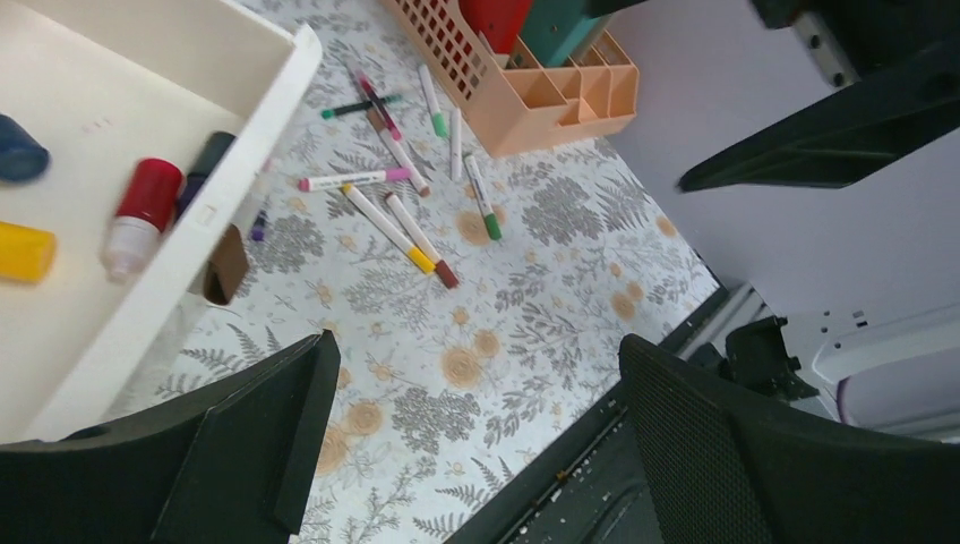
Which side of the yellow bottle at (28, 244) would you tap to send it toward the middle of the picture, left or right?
left
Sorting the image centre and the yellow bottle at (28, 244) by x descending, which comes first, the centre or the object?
the centre
